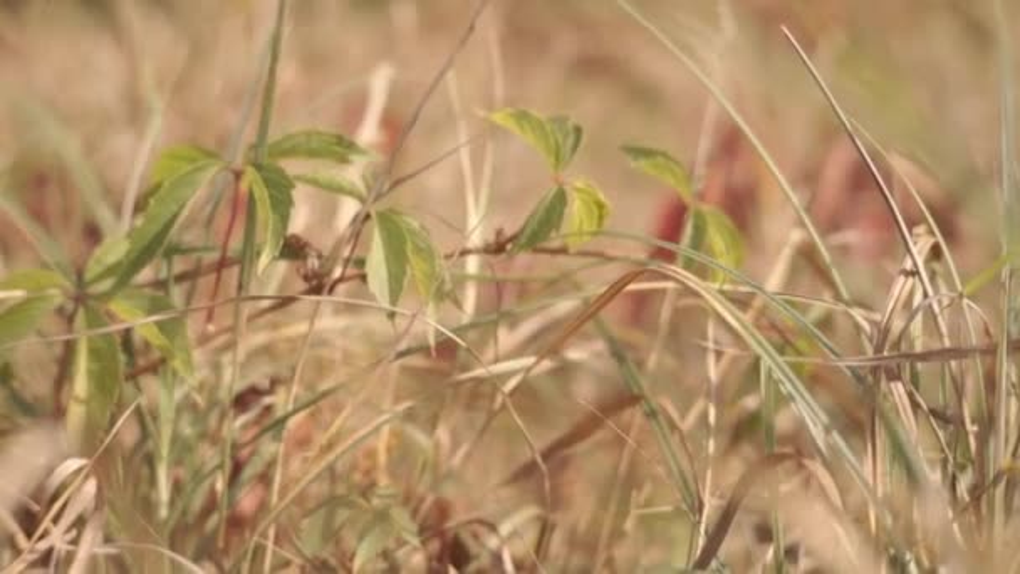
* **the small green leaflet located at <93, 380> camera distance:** 89.7 cm
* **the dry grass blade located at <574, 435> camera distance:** 98.3 cm
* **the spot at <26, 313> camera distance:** 89.4 cm
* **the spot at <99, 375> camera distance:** 89.6 cm
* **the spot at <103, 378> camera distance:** 89.5 cm
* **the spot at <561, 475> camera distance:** 111.0 cm
